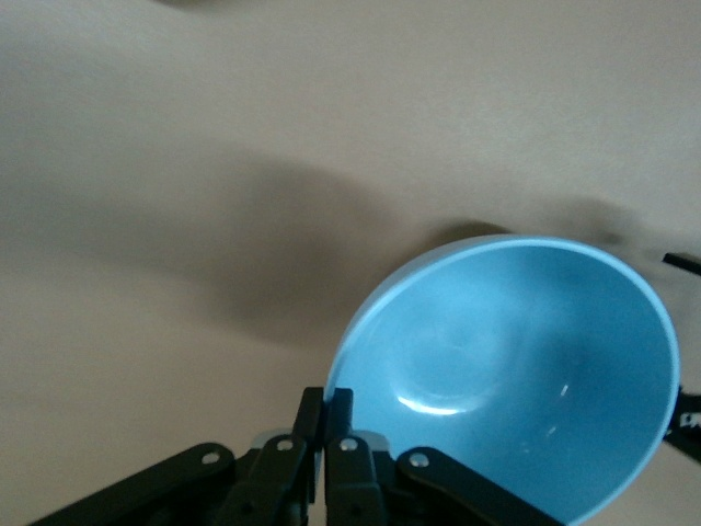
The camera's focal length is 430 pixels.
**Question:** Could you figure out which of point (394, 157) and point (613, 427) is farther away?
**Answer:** Point (394, 157).

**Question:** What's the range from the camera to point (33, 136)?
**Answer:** Roughly 26.9 centimeters.

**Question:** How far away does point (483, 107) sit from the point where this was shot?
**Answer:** Roughly 29.2 centimeters.

